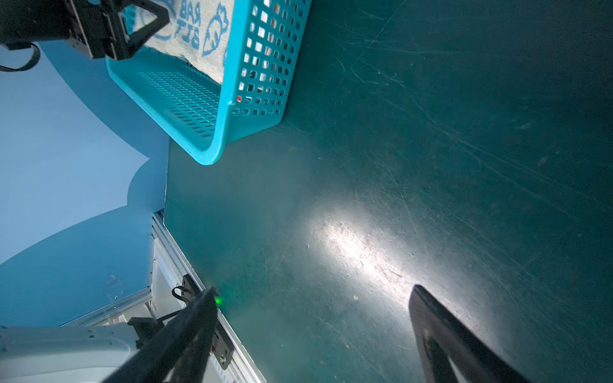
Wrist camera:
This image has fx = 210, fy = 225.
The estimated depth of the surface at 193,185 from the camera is 17.5 inches.
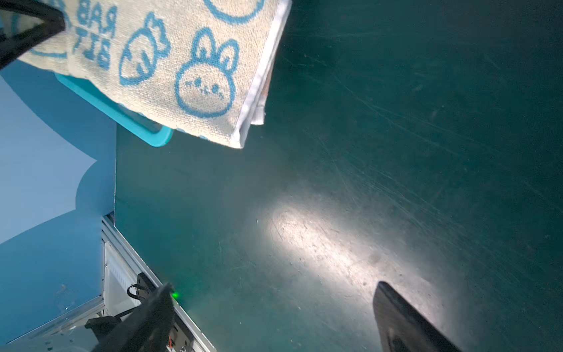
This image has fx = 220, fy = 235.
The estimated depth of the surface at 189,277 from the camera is 16.2 inches.
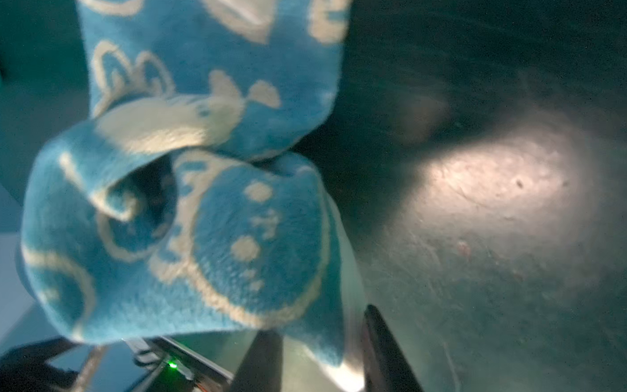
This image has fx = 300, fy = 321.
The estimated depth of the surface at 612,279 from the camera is 4.1 inches.
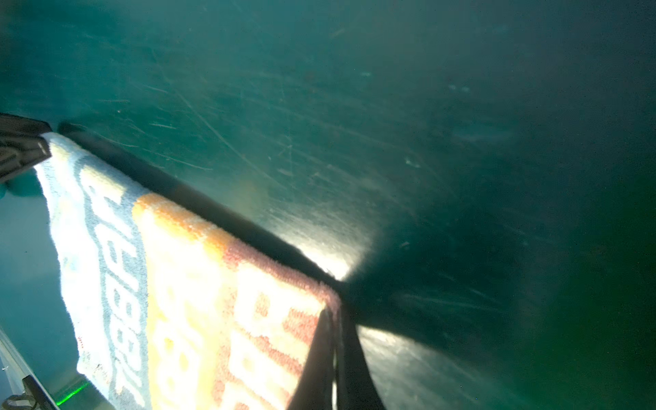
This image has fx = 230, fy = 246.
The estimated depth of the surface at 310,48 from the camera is 3.1 inches.
